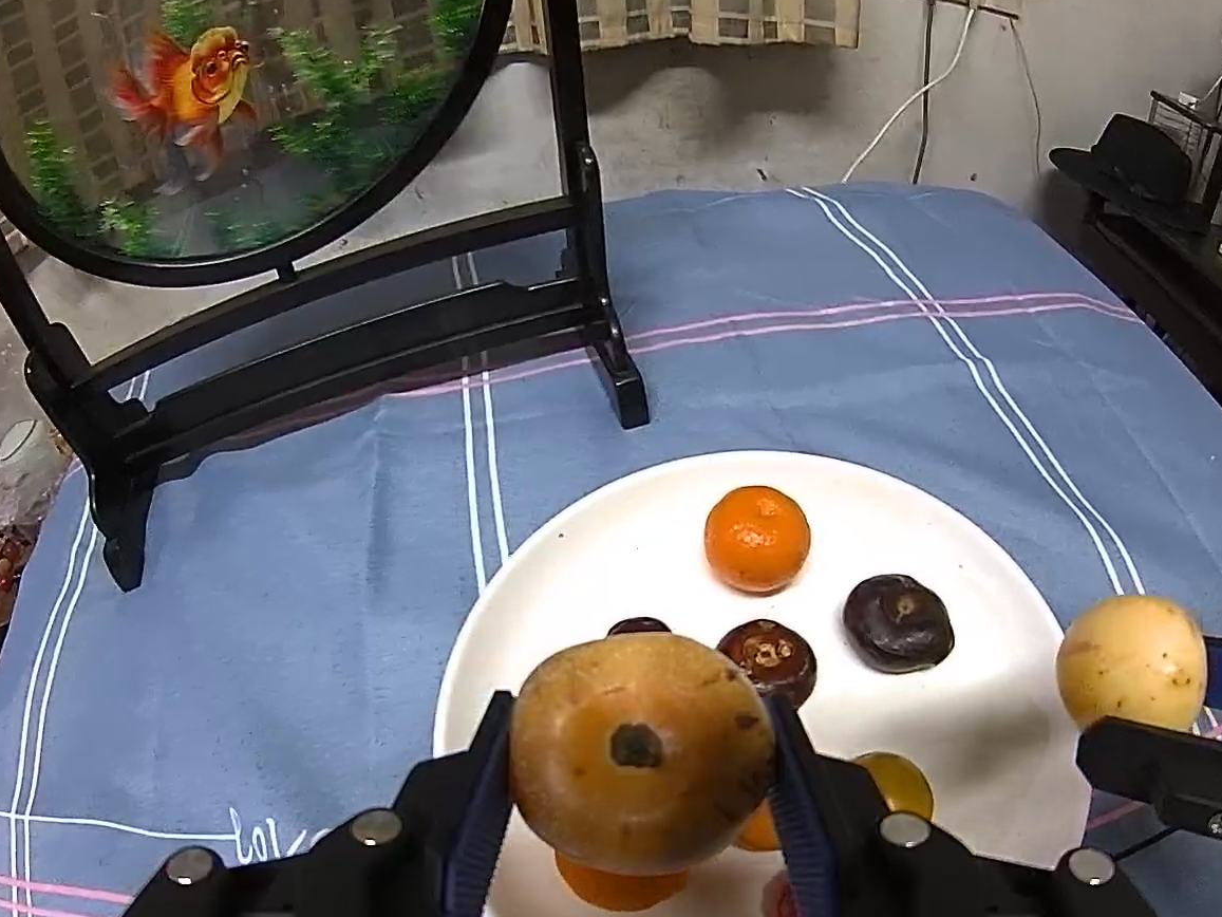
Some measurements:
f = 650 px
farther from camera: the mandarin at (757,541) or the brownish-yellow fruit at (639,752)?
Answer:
the mandarin
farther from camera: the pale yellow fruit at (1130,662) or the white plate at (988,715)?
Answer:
the white plate
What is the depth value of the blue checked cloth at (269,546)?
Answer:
318mm
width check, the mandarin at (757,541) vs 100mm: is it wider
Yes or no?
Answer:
no
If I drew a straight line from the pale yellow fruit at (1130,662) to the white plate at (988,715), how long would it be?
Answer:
148mm
